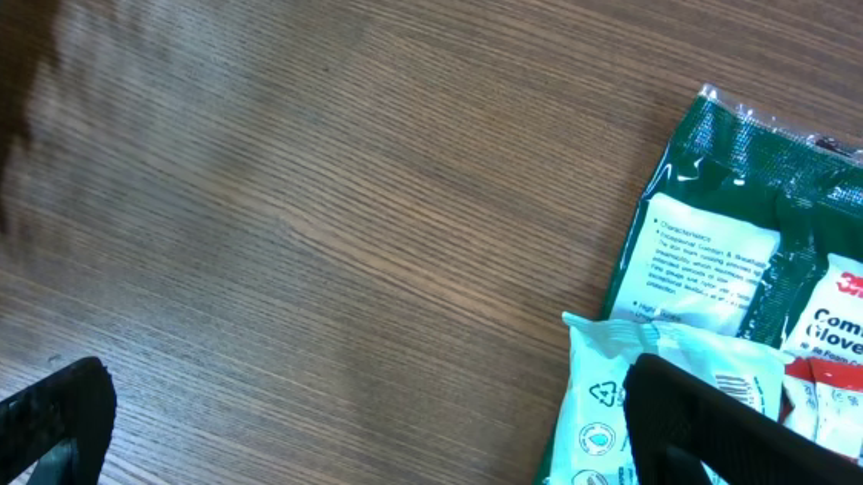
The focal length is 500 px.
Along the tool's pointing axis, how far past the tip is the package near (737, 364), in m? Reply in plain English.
The approach-axis offset between the TCP and the package near (737, 364) is 0.070 m.
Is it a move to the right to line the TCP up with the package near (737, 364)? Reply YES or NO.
YES.
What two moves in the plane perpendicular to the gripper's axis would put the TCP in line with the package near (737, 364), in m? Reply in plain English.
In the gripper's frame, pointing the fingers straight at the package near (737, 364) calls for a shift of 0.137 m right and 0.061 m down.
